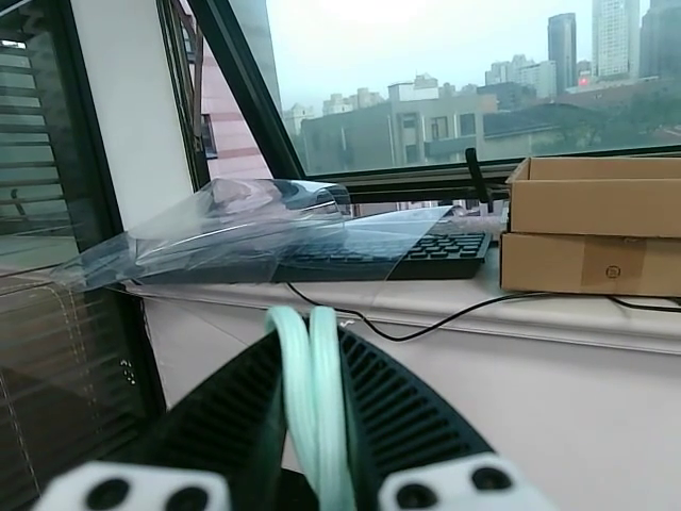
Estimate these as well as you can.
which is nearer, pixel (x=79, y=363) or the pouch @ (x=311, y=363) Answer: pouch @ (x=311, y=363)
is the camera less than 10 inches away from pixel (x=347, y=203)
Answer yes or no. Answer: No
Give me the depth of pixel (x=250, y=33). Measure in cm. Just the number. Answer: 82
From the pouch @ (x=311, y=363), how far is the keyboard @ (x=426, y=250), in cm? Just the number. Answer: 37
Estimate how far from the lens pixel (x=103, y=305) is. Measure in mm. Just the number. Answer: 681
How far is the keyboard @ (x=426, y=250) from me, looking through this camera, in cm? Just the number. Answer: 47
